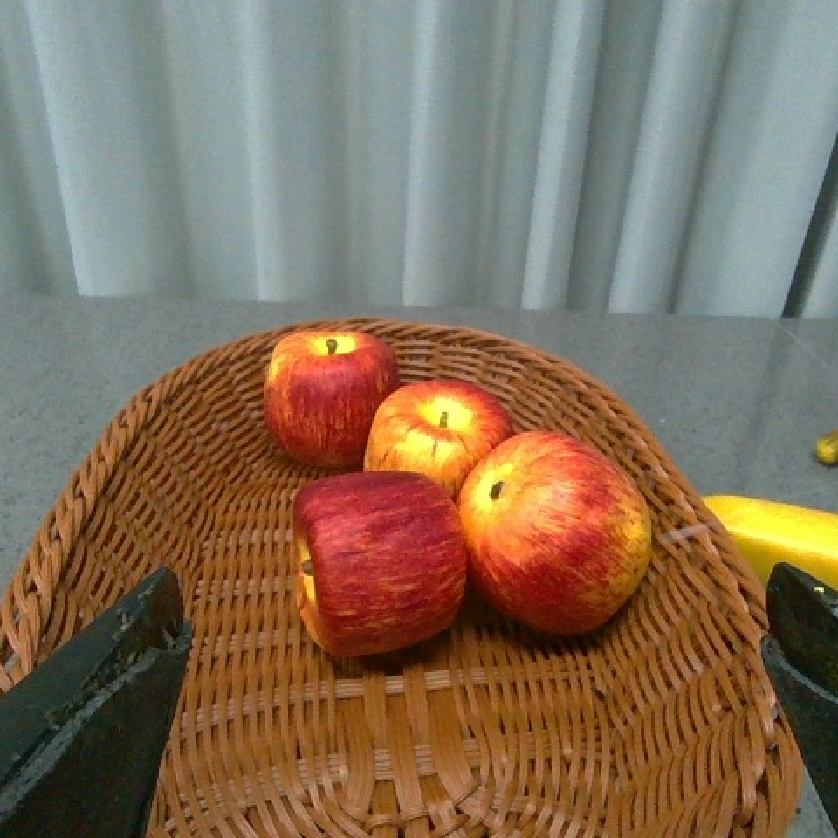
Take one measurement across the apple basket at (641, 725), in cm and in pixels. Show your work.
Physical size ≈ 23.9 cm
Edges: (14, 577), (753, 577)
Apparent size = 753 − 14 = 739 px
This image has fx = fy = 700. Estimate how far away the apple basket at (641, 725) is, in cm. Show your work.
Depth = focal length × physical size / apparent size = 700 × 23.9 / 739 = 22.6 cm
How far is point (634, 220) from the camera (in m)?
0.604
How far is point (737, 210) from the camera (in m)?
0.605
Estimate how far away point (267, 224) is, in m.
0.604
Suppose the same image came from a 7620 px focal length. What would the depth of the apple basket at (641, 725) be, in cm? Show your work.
Depth = focal length × physical size / apparent size = 7620 × 23.9 / 739 = 246.4 cm
